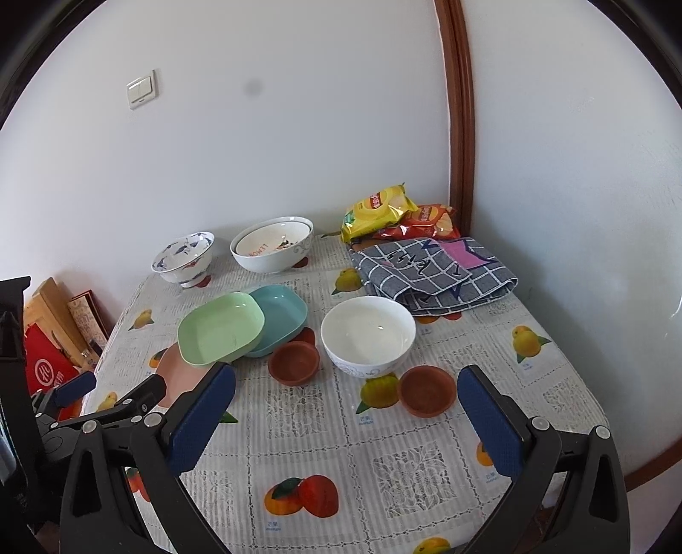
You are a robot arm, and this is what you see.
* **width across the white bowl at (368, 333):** 12.1 centimeters
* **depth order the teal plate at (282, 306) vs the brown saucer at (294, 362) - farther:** the teal plate
